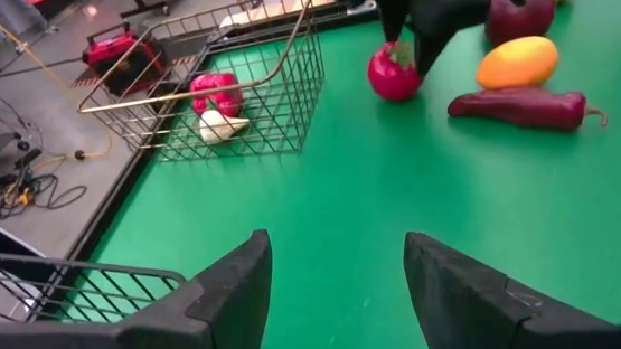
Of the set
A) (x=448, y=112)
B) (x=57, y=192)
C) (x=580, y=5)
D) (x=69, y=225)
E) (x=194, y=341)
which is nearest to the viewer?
(x=194, y=341)

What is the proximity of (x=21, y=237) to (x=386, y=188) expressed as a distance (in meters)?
2.442

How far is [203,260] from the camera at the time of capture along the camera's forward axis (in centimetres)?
38.4

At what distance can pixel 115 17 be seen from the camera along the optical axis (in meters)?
4.180

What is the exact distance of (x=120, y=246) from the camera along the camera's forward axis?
43.8 cm

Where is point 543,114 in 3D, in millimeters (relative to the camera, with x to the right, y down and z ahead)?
(223, -57, 348)

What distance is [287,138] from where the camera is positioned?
1.558 ft

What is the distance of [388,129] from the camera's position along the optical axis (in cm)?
43.1

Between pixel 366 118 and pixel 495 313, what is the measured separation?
0.409m

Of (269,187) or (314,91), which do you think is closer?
(269,187)

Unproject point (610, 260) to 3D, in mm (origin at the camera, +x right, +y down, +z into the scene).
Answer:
(219, 63, 263)

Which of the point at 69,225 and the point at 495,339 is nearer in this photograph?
the point at 495,339

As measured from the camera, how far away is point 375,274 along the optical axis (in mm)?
311

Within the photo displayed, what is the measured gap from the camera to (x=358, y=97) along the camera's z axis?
1.610 ft

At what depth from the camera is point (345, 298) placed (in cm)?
30.6

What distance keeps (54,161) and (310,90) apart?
2.733m

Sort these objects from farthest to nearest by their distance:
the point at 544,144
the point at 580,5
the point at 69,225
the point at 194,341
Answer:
the point at 69,225, the point at 580,5, the point at 544,144, the point at 194,341

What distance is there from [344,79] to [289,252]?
285 millimetres

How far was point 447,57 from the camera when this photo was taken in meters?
0.490

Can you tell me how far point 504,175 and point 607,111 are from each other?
124mm

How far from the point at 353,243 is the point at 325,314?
7.2cm

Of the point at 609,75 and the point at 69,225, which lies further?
the point at 69,225

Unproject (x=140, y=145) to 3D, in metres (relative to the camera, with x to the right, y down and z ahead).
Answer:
(-0.259, -0.043, 0.547)
